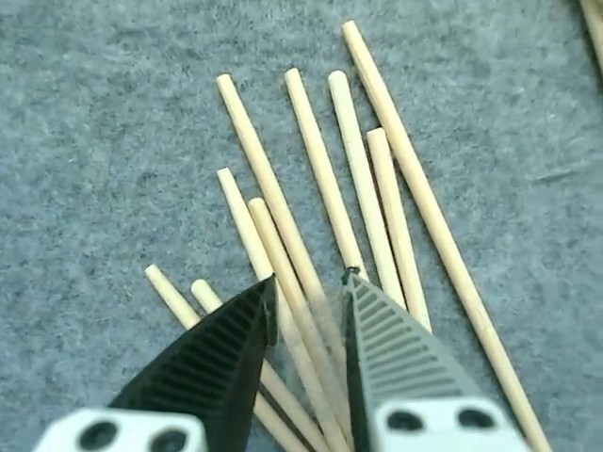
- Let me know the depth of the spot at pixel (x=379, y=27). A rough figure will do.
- The camera is 5 inches from the spot at pixel (x=379, y=27).
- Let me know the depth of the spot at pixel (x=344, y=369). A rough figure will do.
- The camera is 6 inches from the spot at pixel (x=344, y=369).
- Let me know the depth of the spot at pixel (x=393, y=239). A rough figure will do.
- The camera is 5 inches from the spot at pixel (x=393, y=239).
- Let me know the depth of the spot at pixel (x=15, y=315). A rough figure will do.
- The camera is 6 inches from the spot at pixel (x=15, y=315).
